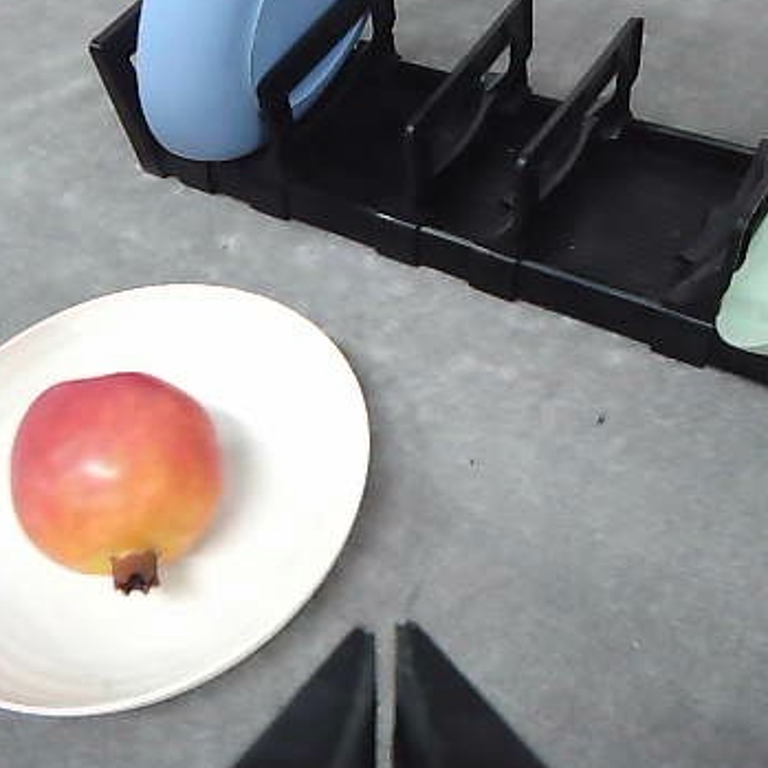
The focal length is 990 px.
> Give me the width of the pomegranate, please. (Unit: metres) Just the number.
0.076
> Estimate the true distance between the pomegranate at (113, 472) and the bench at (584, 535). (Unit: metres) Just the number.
0.176
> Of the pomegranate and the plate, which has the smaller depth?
pomegranate
